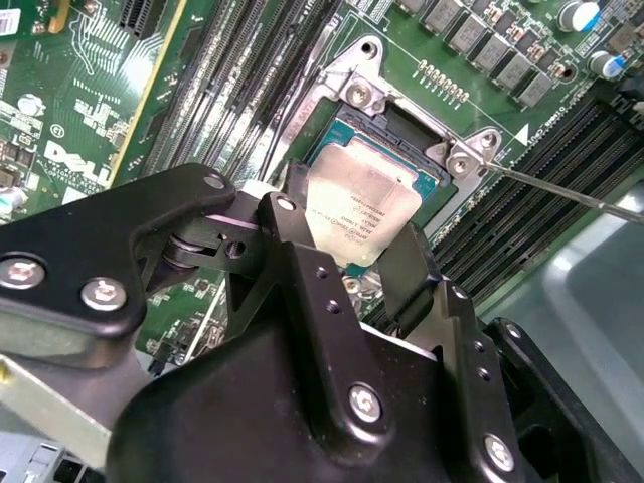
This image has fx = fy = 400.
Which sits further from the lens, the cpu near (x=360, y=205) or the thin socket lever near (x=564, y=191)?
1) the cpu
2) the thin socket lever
1
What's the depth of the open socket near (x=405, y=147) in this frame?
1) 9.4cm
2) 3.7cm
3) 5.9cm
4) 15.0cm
4
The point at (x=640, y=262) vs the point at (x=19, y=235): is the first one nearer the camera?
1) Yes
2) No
2
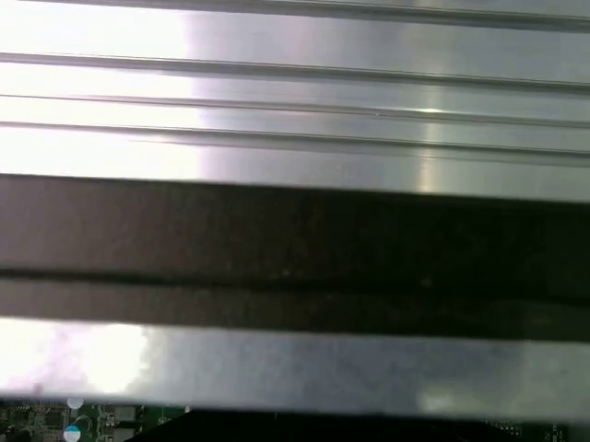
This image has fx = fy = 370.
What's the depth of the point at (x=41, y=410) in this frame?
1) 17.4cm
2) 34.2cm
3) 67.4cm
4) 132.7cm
1
